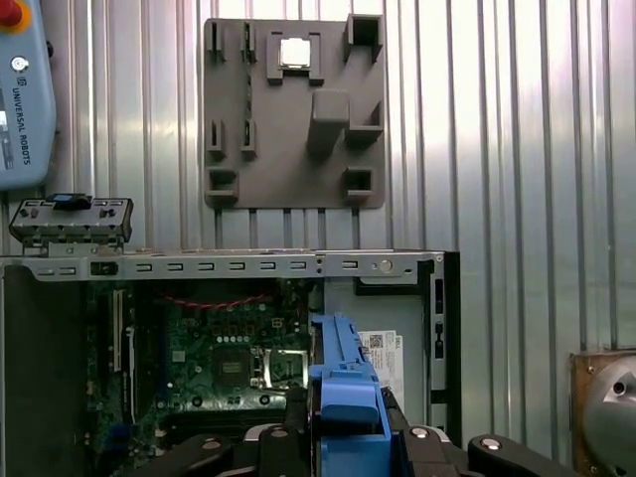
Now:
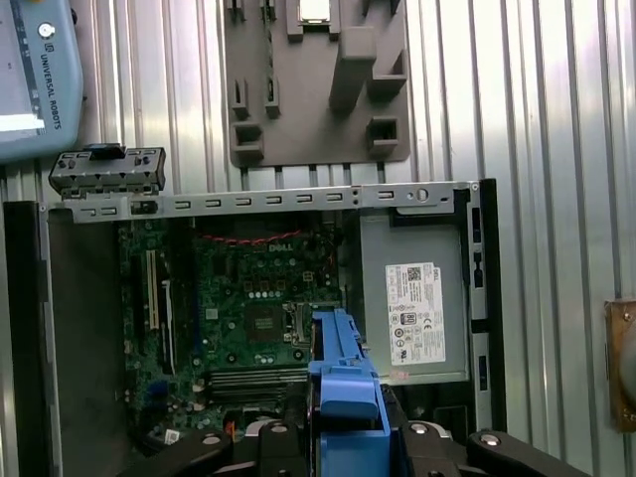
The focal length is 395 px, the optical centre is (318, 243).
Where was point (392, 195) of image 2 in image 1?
[356, 265]
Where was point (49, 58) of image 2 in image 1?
[21, 92]
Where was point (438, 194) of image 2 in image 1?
[403, 265]
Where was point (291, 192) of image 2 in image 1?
[255, 258]
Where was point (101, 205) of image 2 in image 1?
[60, 264]
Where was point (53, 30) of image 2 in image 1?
[26, 63]
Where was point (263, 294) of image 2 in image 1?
[232, 339]
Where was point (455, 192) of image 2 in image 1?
[419, 263]
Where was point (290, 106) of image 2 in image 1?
[267, 149]
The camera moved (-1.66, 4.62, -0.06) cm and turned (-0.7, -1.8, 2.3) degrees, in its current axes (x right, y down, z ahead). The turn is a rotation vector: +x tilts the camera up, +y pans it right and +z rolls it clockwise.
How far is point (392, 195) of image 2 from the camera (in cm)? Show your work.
In image 1: (356, 265)
Lens distortion: small
Without the rotation = (356, 265) rotated by (0.7, 1.8, -2.3) degrees = (369, 258)
Disparity in y = 258 − 195 = 63 px
Pixels from centre = 258 − 243 = 15 px
Depth = (focal length × move down − pixels from centre × move ahead) / disparity = (395 × 4.62 − 15 × (-0.06)) / 63 = (1824.9 − (-0.9)) / 63 = 1825.8 / 63 = 29.0 cm
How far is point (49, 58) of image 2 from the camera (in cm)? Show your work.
In image 1: (21, 92)
Lens distortion: small
Without the rotation = (21, 92) rotated by (0.7, 1.8, -2.3) degrees = (33, 102)
Disparity in y = 102 − 58 = 44 px
Pixels from centre = 102 − 243 = -141 px
Depth = (focal length × move down − pixels from centre × move ahead) / disparity = (395 × 4.62 − (-141) × (-0.06)) / 44 = (1824.9 − 8.46) / 44 = 1816.44 / 44 = 41.3 cm
